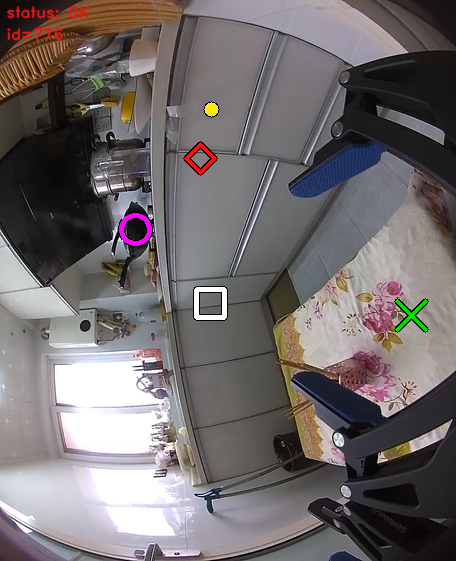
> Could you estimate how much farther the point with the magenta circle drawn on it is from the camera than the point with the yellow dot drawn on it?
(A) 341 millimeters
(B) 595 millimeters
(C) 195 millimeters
B
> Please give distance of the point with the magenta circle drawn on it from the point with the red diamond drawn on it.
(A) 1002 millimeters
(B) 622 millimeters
B
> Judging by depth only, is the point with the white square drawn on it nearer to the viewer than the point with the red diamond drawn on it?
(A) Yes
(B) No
B
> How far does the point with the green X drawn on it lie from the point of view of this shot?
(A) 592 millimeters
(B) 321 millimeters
B
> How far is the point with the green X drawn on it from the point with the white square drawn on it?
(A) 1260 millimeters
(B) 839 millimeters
A
